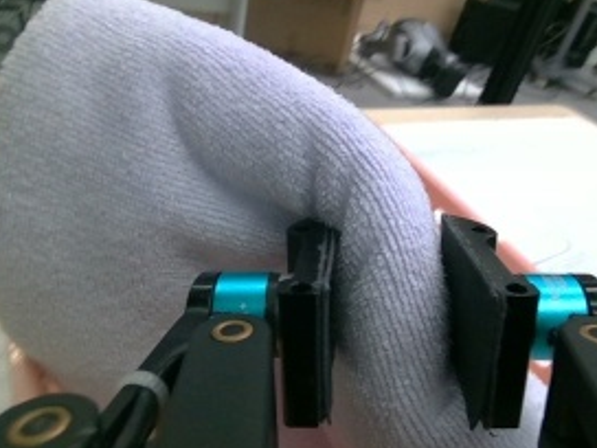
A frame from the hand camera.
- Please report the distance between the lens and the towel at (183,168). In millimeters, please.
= 103
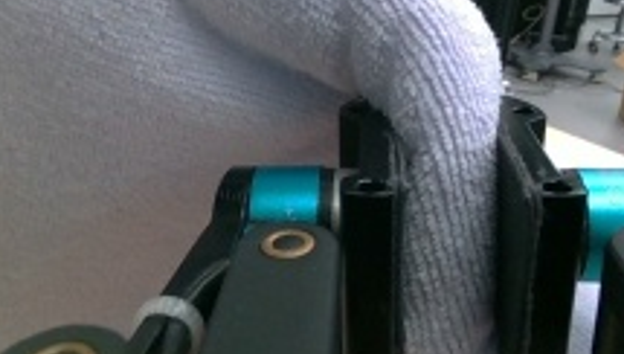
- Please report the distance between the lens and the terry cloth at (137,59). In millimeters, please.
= 104
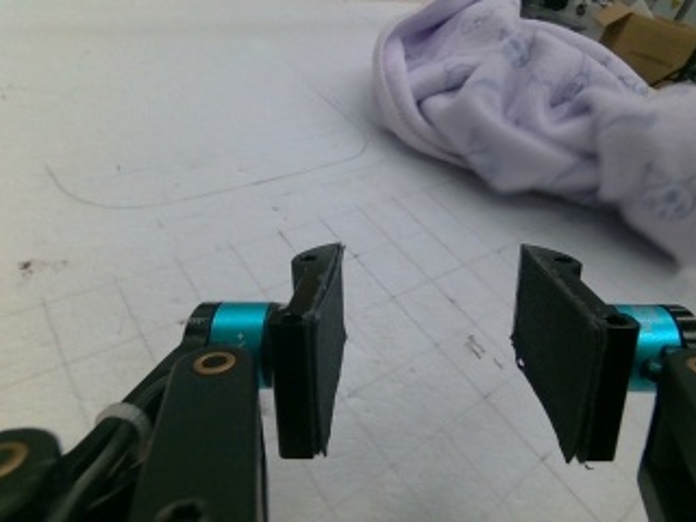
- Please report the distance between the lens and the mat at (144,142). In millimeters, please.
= 214
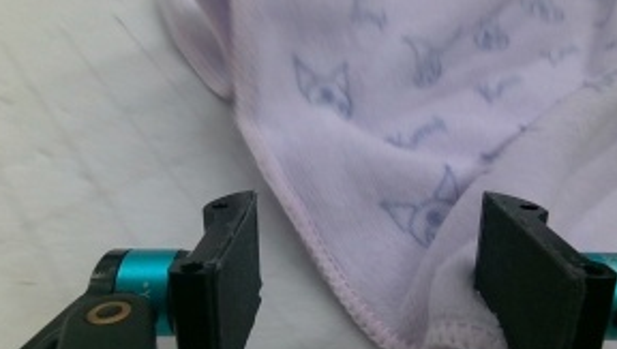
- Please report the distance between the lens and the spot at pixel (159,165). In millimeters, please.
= 143
